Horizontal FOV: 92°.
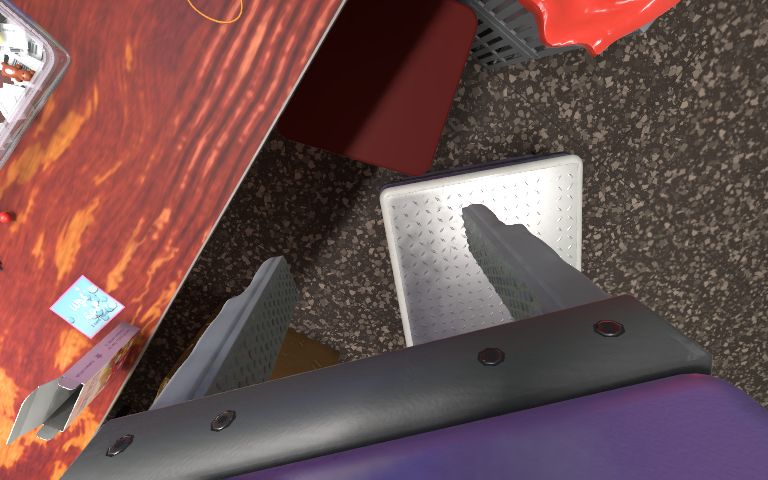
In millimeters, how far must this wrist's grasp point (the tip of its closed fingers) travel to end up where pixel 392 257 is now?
817

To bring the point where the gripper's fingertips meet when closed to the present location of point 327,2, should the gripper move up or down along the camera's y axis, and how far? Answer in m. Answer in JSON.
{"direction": "up", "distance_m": 0.206}

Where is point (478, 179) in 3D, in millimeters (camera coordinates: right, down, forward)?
(236, -151, 932)

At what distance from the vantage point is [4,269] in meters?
0.386

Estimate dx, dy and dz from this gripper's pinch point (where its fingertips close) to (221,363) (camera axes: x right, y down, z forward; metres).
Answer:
(-0.044, 0.029, -0.077)

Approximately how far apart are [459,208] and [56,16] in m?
0.803

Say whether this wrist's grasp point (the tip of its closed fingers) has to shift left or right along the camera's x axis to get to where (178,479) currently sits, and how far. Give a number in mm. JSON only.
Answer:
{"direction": "left", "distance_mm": 30}

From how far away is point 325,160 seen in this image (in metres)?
1.087

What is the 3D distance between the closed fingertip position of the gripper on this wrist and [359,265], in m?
1.029

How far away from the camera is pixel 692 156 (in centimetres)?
112.4

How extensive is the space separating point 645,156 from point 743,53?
0.346m

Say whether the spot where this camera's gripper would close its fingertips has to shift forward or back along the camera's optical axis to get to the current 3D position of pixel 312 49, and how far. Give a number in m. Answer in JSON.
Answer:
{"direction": "forward", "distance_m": 0.140}

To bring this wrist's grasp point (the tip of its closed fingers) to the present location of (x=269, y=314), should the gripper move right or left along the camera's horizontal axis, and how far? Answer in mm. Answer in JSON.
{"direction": "left", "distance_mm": 42}

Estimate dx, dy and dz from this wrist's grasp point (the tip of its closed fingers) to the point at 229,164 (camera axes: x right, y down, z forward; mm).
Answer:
(-145, -79, 172)

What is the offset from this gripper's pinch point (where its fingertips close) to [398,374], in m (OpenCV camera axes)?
(0.006, 0.018, -0.117)

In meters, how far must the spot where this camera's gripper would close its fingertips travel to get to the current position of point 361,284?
1.060

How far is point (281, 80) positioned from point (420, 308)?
819 mm

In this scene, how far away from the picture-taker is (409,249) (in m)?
0.991

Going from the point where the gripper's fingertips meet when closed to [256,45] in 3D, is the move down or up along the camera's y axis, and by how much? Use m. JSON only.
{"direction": "up", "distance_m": 0.175}

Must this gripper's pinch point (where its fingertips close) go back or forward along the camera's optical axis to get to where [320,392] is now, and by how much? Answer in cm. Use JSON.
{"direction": "back", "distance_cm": 11.6}
